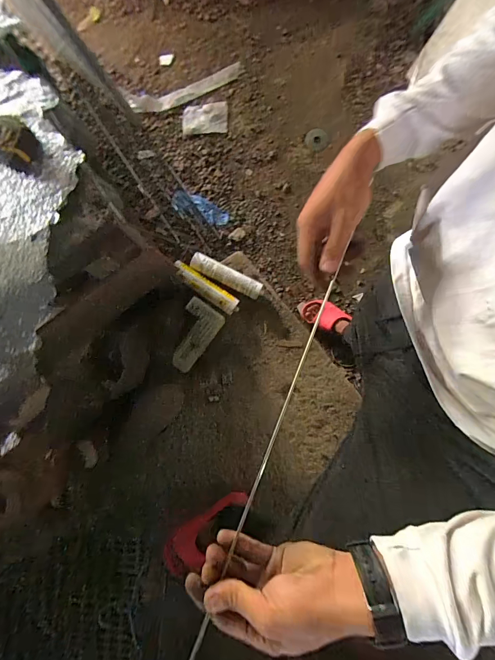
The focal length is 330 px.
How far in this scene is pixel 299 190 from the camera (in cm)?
142.7

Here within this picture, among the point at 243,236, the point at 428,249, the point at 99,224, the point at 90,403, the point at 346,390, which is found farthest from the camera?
the point at 243,236

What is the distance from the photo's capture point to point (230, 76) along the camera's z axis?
1457mm

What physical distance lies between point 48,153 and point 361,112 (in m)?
1.462

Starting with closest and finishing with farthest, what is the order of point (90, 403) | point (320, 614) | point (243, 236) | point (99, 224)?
point (320, 614) < point (99, 224) < point (90, 403) < point (243, 236)

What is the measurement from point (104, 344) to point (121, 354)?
0.051 metres

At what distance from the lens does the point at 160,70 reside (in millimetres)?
1448

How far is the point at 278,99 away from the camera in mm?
1443

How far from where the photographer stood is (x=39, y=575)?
829 mm

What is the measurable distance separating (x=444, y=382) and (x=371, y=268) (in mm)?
1055

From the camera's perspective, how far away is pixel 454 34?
4.238 feet

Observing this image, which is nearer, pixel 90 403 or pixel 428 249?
pixel 428 249

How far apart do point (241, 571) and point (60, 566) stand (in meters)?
0.799

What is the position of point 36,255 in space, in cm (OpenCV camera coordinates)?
(-30.9, -10.9, 45.3)

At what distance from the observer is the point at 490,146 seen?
0.307m

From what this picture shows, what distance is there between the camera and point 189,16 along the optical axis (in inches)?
57.47

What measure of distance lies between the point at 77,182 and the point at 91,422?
2.072 ft

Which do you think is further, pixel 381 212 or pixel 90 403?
pixel 381 212

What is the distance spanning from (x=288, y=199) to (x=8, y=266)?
1200 mm

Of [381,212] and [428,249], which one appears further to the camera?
[381,212]

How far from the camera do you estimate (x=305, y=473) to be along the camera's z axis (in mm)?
938

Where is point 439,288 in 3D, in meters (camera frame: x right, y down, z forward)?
(0.213, -0.049, 0.388)

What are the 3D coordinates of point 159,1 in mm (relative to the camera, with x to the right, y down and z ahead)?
(-422, -1567, 1448)
